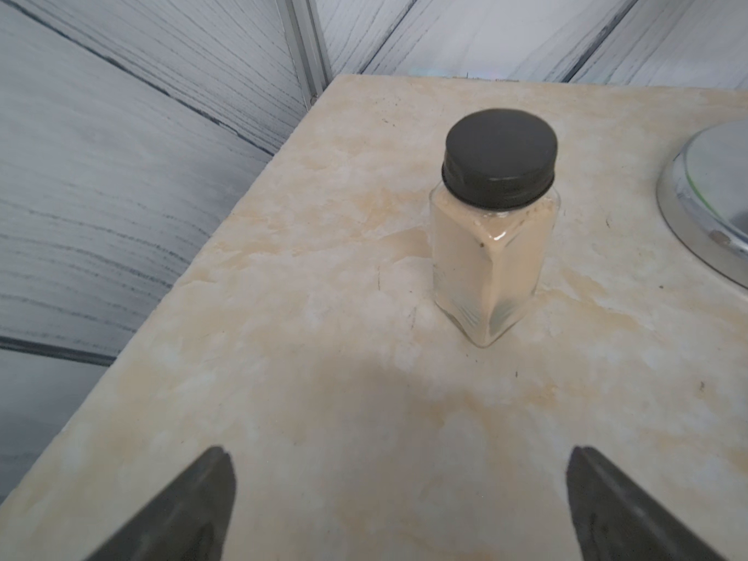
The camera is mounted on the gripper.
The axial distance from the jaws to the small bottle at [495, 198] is 6 centimetres.
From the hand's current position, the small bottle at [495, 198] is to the right.
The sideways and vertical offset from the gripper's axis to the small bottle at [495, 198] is 4 centimetres to the right and 4 centimetres up.
